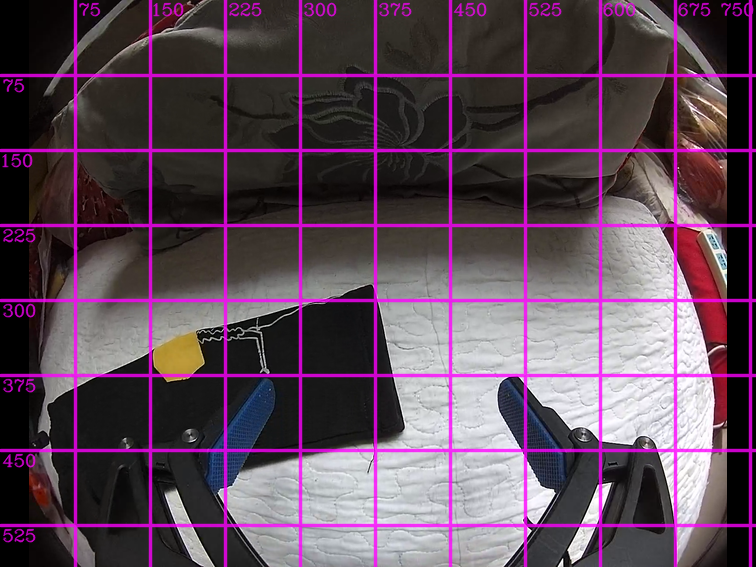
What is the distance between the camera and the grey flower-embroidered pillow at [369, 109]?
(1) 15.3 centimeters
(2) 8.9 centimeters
1
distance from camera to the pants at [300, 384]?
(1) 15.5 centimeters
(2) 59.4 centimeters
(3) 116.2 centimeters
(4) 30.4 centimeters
1
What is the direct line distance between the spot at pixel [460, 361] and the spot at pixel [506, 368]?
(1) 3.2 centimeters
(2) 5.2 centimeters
1
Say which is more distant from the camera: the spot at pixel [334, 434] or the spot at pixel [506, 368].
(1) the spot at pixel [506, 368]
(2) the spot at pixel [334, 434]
1
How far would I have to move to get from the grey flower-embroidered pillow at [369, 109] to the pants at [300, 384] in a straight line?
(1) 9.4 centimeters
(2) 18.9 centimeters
2
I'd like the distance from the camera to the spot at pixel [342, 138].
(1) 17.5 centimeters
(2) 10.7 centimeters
1
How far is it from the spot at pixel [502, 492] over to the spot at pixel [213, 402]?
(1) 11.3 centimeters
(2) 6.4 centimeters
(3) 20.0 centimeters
3
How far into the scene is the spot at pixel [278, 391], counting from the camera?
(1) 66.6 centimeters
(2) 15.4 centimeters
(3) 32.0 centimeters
2
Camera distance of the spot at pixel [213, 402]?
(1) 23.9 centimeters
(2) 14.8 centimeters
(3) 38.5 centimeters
2
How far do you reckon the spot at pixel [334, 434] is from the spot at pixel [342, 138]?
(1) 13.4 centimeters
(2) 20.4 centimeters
2
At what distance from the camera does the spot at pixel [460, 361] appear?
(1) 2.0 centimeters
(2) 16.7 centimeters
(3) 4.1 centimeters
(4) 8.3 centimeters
2
